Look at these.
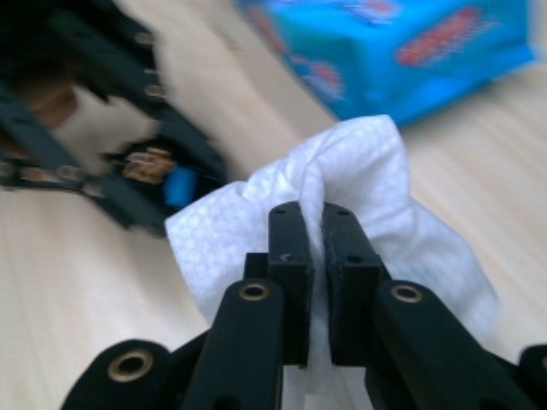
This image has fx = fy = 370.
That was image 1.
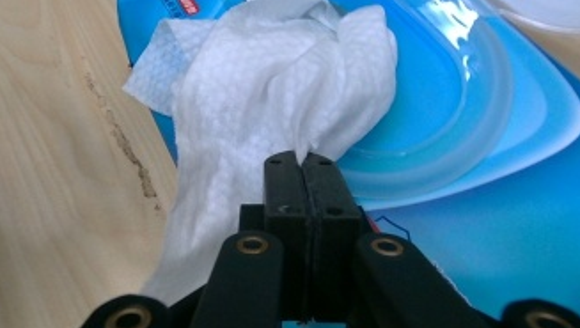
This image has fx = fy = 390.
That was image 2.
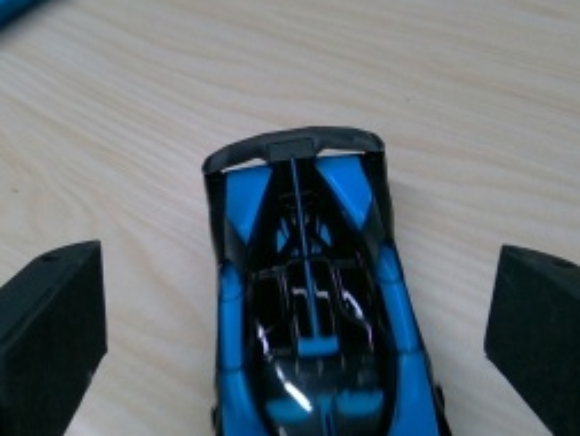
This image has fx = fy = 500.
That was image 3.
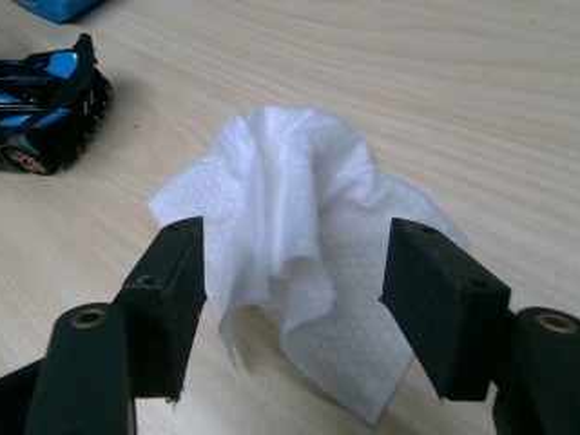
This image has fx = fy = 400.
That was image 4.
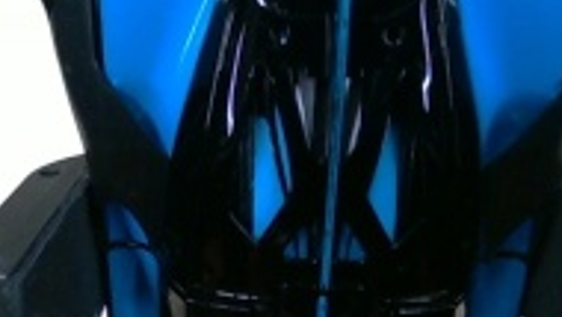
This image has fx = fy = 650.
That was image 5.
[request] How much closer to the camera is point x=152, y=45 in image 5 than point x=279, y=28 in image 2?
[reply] 3.2 cm
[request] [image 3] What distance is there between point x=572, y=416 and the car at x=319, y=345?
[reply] 7.6 cm
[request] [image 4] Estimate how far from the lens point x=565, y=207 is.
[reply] 14.0 cm
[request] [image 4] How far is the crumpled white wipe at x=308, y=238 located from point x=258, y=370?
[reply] 4.8 cm
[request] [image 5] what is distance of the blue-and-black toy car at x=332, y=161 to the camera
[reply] 6.7 cm
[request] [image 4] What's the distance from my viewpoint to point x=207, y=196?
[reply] 15.0 cm
